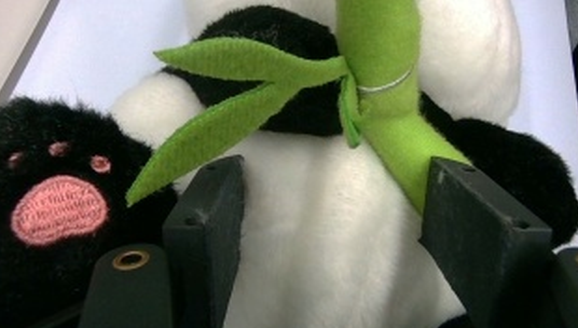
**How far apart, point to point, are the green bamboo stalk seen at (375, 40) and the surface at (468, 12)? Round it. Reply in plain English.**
The distance from the green bamboo stalk seen at (375, 40) to the surface at (468, 12) is 4 cm.

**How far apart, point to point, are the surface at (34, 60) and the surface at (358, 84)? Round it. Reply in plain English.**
The distance from the surface at (34, 60) to the surface at (358, 84) is 22 cm.

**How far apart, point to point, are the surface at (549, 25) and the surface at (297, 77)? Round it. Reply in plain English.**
The distance from the surface at (549, 25) to the surface at (297, 77) is 22 cm.

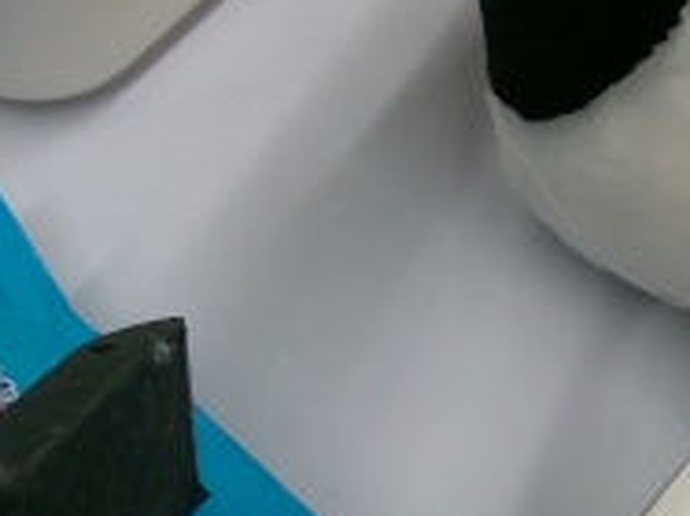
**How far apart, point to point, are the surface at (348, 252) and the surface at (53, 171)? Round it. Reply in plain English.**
The distance from the surface at (348, 252) to the surface at (53, 171) is 8 cm.

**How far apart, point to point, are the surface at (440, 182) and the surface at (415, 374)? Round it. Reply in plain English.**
The distance from the surface at (440, 182) to the surface at (415, 374) is 6 cm.

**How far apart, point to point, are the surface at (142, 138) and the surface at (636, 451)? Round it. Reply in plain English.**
The distance from the surface at (142, 138) to the surface at (636, 451) is 16 cm.

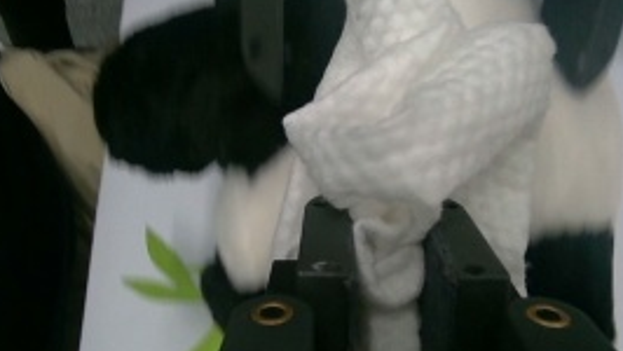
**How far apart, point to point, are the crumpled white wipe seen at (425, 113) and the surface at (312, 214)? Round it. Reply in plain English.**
The distance from the crumpled white wipe seen at (425, 113) to the surface at (312, 214) is 3 cm.

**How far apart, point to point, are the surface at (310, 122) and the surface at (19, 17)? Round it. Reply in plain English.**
The distance from the surface at (310, 122) to the surface at (19, 17) is 51 cm.

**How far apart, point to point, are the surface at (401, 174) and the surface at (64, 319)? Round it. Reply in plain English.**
The distance from the surface at (401, 174) to the surface at (64, 319) is 29 cm.

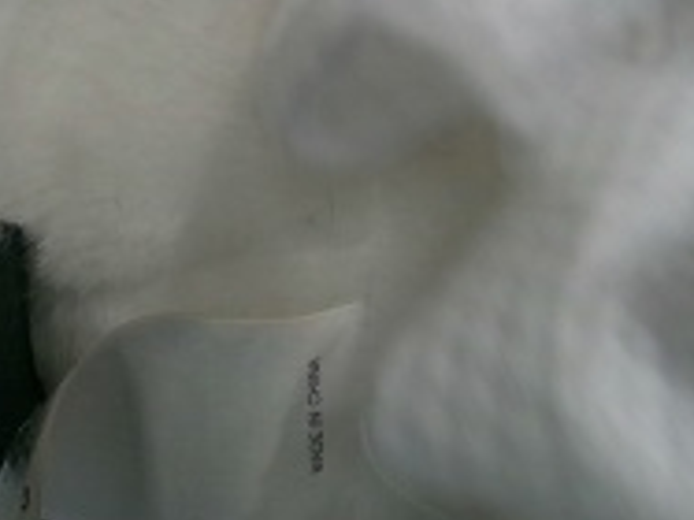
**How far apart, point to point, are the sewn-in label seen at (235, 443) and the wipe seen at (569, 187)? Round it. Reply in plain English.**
The distance from the sewn-in label seen at (235, 443) to the wipe seen at (569, 187) is 4 cm.

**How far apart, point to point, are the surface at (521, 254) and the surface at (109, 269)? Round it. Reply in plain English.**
The distance from the surface at (521, 254) to the surface at (109, 269) is 4 cm.

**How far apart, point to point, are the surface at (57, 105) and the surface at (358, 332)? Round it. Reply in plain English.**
The distance from the surface at (57, 105) to the surface at (358, 332) is 4 cm.

